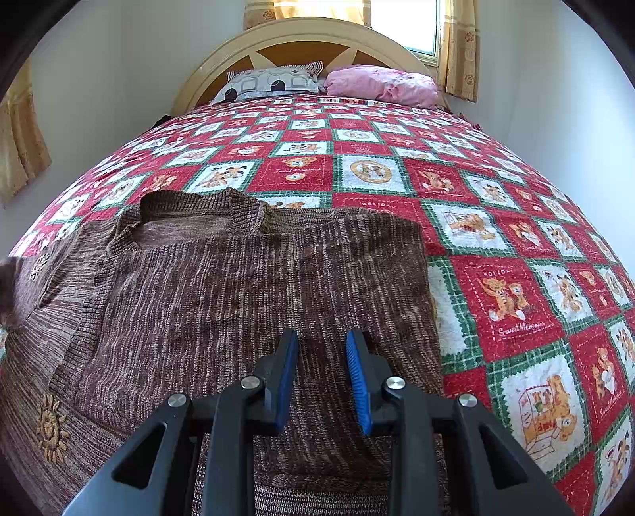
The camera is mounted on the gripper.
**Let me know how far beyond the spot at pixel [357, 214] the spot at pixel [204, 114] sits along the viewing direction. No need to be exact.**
61 centimetres.

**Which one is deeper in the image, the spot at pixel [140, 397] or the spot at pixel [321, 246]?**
The spot at pixel [321, 246].

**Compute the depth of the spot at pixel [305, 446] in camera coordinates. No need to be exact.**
9 centimetres.

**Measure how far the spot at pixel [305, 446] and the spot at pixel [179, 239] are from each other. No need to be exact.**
18 centimetres.

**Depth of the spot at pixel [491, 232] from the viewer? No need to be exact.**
20 centimetres.

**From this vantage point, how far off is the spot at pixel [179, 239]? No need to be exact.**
19 centimetres.

